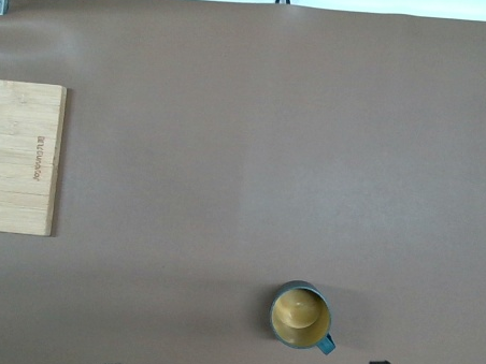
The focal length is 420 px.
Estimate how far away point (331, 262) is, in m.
0.645
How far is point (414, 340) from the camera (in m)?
0.637
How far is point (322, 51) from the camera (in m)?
0.659
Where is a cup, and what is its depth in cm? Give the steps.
Position in the image: (300, 312)
Edge pixels: (295, 281), (304, 347)
Size in pixels = √((304 − 295)² + (347 − 281)²) = 67 px
True size ≈ 9.7 cm
Distance from the camera = focal length × true size / size in pixels = 420 × 9.7 / 67 = 60.8 cm
